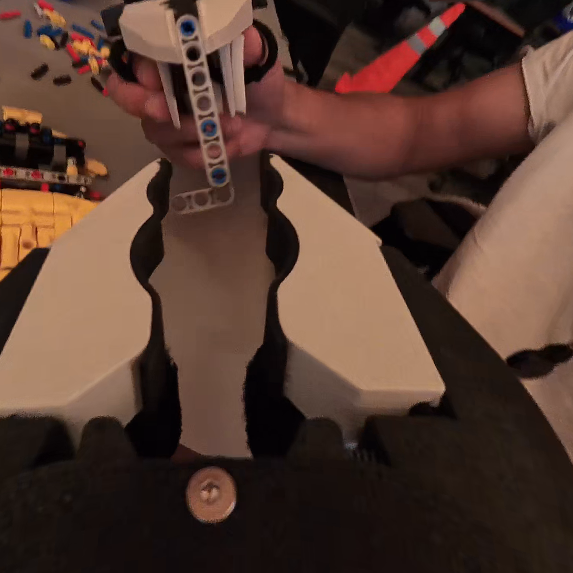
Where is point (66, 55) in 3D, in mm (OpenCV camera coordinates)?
(-214, -226, 346)

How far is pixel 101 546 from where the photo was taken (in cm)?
5.0

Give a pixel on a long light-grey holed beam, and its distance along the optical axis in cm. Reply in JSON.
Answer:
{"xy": [204, 117], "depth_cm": 14.4}

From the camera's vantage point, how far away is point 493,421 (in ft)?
0.24

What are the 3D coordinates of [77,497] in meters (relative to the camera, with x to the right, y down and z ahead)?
(-0.025, 0.024, 0.052)

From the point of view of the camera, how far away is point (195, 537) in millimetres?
52

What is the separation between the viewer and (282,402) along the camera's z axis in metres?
0.28

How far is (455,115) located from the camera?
0.44 m

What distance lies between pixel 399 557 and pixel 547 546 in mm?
19

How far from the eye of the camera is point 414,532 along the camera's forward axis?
2.21 inches

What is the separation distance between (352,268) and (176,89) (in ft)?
0.56

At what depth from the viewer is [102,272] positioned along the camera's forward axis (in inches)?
3.26

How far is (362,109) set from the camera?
426 mm
